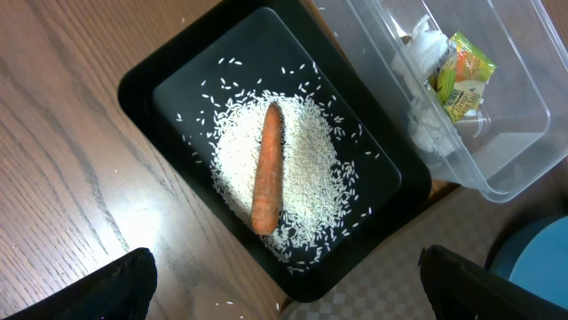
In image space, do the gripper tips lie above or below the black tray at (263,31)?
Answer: Below.
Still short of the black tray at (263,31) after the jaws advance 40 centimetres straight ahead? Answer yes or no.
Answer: No.
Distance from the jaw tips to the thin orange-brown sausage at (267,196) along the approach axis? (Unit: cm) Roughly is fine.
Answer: 16 centimetres.
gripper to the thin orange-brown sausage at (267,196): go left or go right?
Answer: Left.
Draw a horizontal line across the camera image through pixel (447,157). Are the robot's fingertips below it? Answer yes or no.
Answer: Yes.
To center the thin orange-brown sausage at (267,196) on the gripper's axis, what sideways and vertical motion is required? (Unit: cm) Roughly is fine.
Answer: 2 centimetres to the left, 8 centimetres down.
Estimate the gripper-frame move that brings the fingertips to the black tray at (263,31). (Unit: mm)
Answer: 24 millimetres to the left, 61 millimetres up, 259 millimetres forward.
